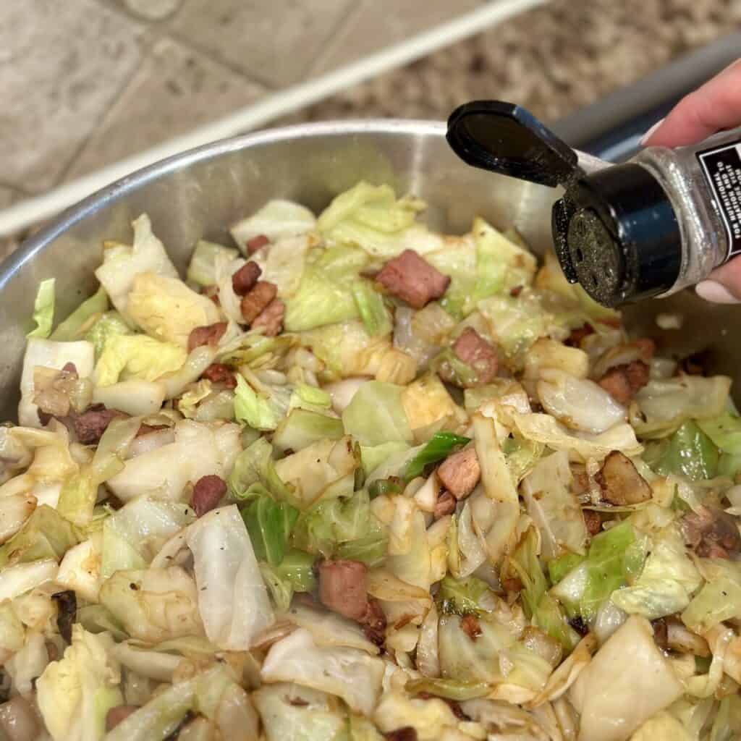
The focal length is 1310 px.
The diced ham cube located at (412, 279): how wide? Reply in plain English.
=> About 16 mm.
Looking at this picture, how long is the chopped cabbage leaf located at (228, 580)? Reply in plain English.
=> Estimated 43 mm.
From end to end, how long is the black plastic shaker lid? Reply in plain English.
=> around 81 mm
